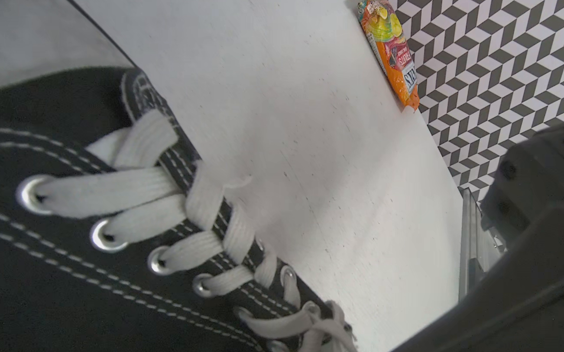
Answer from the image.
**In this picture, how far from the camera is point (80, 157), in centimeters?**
I'd say 8.9 centimeters.

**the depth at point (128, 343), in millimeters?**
91 millimeters from the camera.

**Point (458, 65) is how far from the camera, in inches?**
It's roughly 19.4 inches from the lens.

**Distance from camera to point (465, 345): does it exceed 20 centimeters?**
No.

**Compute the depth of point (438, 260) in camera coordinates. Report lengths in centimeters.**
34.9 centimeters from the camera.

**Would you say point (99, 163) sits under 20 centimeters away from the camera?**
Yes.

